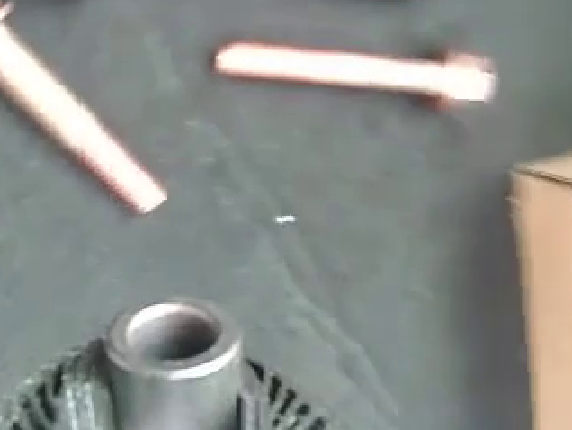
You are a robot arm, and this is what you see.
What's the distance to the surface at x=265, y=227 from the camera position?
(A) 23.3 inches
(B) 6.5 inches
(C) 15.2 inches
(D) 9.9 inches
D
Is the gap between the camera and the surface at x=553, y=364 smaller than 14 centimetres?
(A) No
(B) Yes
A
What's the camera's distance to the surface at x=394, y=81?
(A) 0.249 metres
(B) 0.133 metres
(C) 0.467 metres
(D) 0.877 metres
A
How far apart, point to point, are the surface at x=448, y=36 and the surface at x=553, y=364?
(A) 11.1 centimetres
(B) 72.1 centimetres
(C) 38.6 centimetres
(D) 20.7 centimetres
A
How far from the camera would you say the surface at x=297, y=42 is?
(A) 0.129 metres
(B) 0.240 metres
B
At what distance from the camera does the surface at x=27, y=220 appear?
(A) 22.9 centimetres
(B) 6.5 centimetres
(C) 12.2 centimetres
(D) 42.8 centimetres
A
